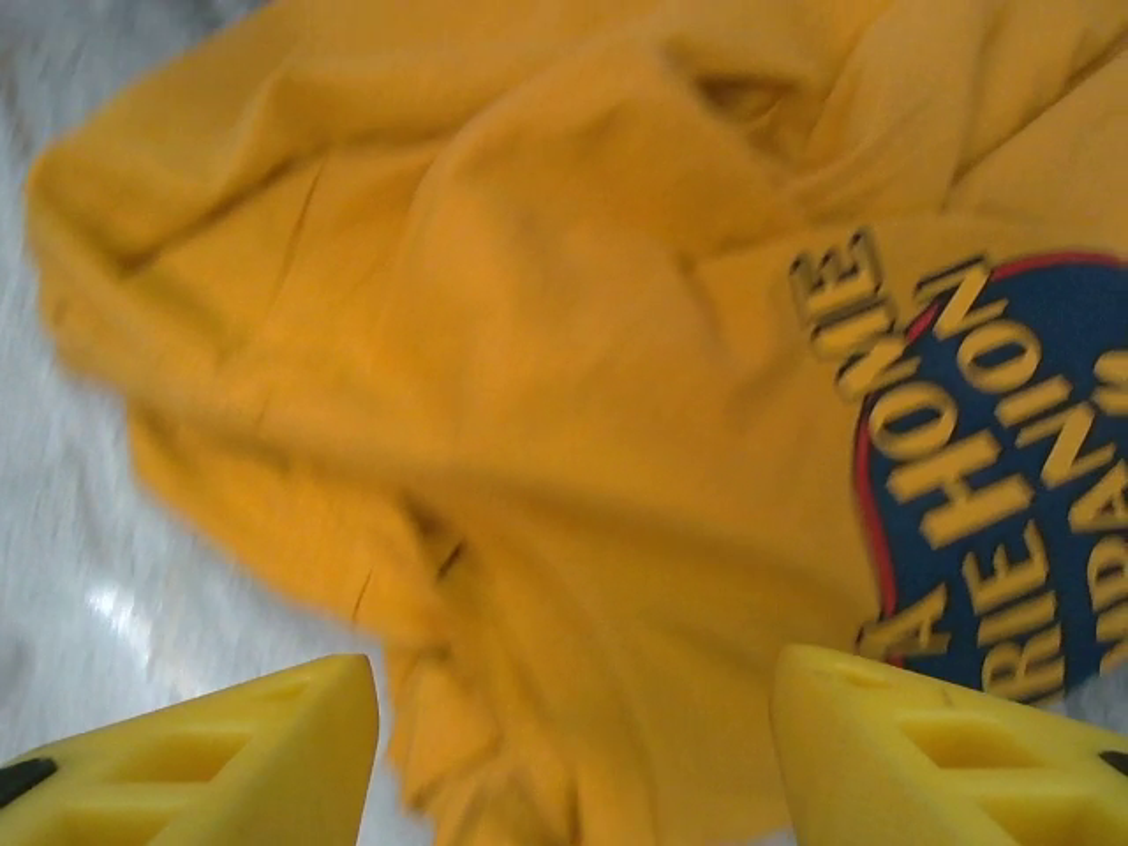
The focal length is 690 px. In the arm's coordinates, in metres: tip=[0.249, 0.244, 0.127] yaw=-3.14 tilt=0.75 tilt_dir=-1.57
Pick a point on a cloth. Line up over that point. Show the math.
Cloth: pixel (617, 351)
Going straight down, the gripper lands at: (574, 666)
Offset right in the picture ~ 0.012 m
Offset up in the picture ~ 0.072 m
Picture right, in the arm's axes = (cos(yaw), sin(yaw)) = (cos(-3.14), sin(-3.14)) = (-1.000, -0.002)
Picture up, in the arm's axes = (-sin(yaw), cos(yaw)) = (0.002, -1.000)
Move = offset right * picture right + offset up * picture up = 0.012 * (-1.000, -0.002) + 0.072 * (0.002, -1.000) = (-0.012, -0.072) m
New position = tip + move = (0.249, 0.244) + (-0.012, -0.072) = (0.237, 0.172) m
Distance to move = sqrt((-0.012)**2 + (-0.072)**2) = 0.073 m
Lined up to begin with (within 0.02 m)? 0.073 >= 0.02, so no
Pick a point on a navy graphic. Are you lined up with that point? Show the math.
Navy graphic: pixel (993, 474)
Going straight down, the gripper lands at: (574, 666)
Offset right in the picture ~ 0.109 m
Offset up in the picture ~ 0.045 m
Picture right, in the arm's axes = (cos(yaw), sin(yaw)) = (cos(-3.14), sin(-3.14)) = (-1.000, -0.002)
Picture up, in the arm's axes = (-sin(yaw), cos(yaw)) = (0.002, -1.000)
Move = offset right * picture right + offset up * picture up = 0.109 * (-1.000, -0.002) + 0.045 * (0.002, -1.000) = (-0.109, -0.045) m
New position = tip + move = (0.249, 0.244) + (-0.109, -0.045) = (0.140, 0.199) m
Distance to move = sqrt((-0.109)**2 + (-0.045)**2) = 0.118 m
Lined up (within 0.02 m)? 0.118 >= 0.02, so no
